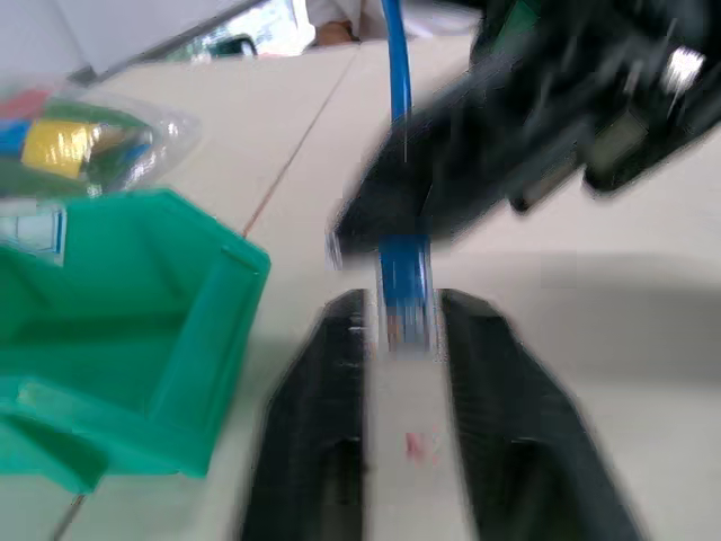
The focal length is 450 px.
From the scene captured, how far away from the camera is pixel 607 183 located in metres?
0.106

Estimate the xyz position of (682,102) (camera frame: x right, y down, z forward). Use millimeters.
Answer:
(66, -35, 90)

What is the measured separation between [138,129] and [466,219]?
403 mm

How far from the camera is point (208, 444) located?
171 mm

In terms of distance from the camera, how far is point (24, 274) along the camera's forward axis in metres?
0.243

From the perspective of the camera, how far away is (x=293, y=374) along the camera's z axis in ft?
0.233

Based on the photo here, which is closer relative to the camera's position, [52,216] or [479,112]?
[479,112]

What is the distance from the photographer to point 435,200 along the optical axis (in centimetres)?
8.9

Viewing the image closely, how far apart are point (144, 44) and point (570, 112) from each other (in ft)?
2.852

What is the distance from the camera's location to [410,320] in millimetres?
94

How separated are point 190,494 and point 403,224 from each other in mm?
162

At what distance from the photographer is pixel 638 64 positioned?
0.087 meters

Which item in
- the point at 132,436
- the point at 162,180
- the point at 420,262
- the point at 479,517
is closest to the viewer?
the point at 479,517

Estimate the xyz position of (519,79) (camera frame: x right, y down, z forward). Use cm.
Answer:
(3.1, -3.8, 8.7)

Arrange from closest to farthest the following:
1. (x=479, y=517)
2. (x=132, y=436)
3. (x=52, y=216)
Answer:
(x=479, y=517)
(x=132, y=436)
(x=52, y=216)

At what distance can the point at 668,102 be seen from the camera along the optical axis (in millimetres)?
90

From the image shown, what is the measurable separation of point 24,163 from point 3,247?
170mm

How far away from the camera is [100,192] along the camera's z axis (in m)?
0.349

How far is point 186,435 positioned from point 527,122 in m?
0.156

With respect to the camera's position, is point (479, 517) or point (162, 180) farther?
point (162, 180)

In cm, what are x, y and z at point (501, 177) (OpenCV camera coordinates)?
(2.8, -1.9, 8.7)

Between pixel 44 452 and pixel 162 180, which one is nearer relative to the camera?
pixel 44 452

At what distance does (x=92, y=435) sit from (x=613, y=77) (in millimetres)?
173
